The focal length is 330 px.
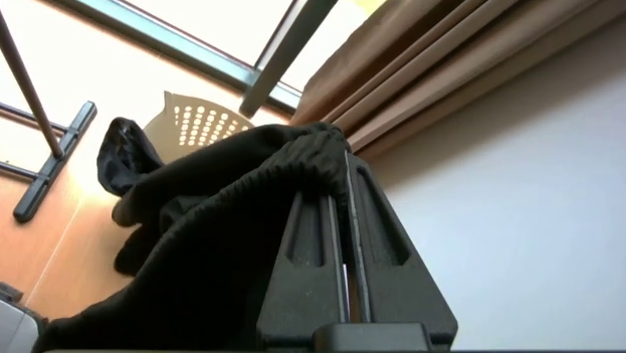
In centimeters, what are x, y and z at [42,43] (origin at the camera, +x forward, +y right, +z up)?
(111.9, -94.5, 46.4)

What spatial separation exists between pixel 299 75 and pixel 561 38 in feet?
3.48

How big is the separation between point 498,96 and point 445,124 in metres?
0.16

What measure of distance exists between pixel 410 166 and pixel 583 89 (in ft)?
1.53

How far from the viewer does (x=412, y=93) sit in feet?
2.76

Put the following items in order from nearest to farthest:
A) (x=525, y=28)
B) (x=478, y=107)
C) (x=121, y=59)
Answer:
(x=525, y=28) → (x=478, y=107) → (x=121, y=59)

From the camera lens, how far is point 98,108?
1.14 metres

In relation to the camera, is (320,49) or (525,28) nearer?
(525,28)

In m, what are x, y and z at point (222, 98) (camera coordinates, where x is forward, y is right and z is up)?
(1.377, -0.383, 0.333)

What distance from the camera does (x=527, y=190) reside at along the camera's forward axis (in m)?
0.67

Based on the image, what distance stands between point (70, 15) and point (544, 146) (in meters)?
1.57

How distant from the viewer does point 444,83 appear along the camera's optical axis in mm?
771

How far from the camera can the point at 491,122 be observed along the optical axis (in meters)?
0.81

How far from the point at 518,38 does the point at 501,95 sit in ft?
0.64

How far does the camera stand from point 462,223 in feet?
2.56

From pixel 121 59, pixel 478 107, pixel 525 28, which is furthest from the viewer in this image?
pixel 121 59

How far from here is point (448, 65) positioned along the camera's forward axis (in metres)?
0.76

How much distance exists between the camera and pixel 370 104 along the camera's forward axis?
36.62 inches

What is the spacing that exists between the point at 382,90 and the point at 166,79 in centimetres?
88.2

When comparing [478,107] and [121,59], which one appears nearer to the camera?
[478,107]

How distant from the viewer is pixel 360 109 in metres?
0.96

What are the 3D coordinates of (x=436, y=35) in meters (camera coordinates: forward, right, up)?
(0.722, 0.275, 0.313)

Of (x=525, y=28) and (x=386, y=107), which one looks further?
(x=386, y=107)
